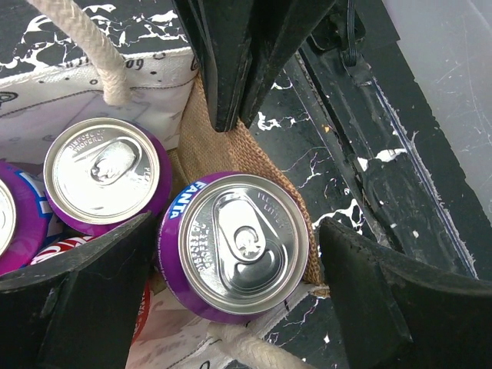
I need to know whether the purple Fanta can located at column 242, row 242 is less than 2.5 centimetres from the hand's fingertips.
no
